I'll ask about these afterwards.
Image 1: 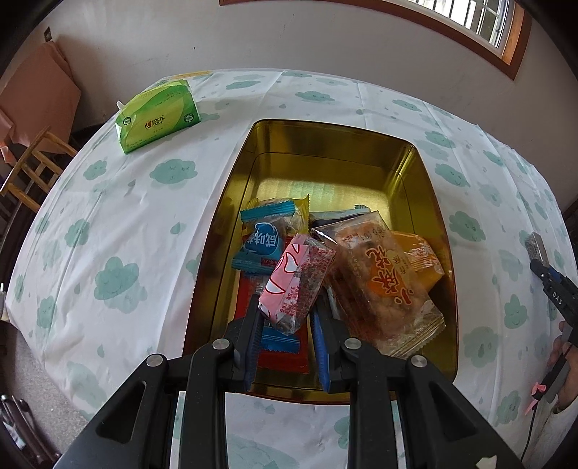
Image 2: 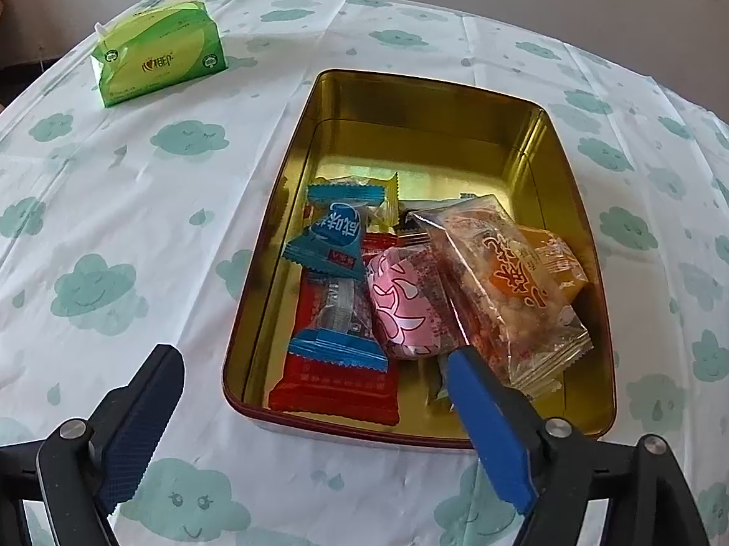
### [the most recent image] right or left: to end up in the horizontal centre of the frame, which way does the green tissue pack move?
right

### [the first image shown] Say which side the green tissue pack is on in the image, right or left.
left

